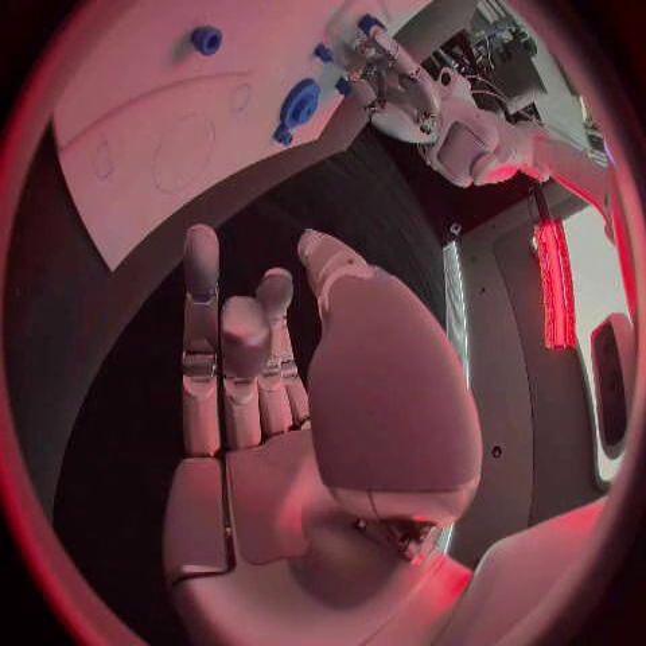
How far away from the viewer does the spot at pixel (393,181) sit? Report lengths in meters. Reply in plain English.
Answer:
1.570 m from the camera.
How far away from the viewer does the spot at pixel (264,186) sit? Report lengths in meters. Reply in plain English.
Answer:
0.304 m from the camera.
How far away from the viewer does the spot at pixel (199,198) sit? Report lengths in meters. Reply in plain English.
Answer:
0.164 m from the camera.
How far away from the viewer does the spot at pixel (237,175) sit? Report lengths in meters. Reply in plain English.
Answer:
0.199 m from the camera.
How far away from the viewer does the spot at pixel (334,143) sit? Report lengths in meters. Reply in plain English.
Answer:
0.425 m from the camera.
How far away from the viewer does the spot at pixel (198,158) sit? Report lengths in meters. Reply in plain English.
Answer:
0.119 m from the camera.
